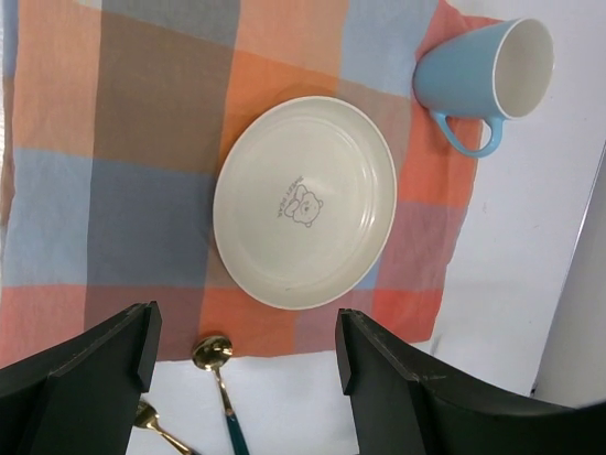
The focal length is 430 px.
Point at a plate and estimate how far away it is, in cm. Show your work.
Pixel: (304, 201)
Edge pixels: (304, 97), (304, 309)
Size in pixels = 309 - 97 = 212 px
Physical size ≈ 19.8 cm
Depth = focal length * physical size / size in pixels = 430 * 19.8 / 212 = 40.2 cm
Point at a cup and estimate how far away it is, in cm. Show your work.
Pixel: (488, 74)
Edge pixels: (460, 36), (521, 116)
Size in pixels = sqrt((521 - 460)^2 + (116 - 36)^2) = 101 px
Physical size ≈ 9.2 cm
Depth = focal length * physical size / size in pixels = 430 * 9.2 / 101 = 39.2 cm
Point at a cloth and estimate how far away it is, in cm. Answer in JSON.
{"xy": [131, 104], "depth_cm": 32.7}
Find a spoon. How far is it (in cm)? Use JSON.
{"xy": [212, 353], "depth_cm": 41.1}
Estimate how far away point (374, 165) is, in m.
0.438
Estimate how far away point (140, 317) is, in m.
0.139
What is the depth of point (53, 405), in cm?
8.2
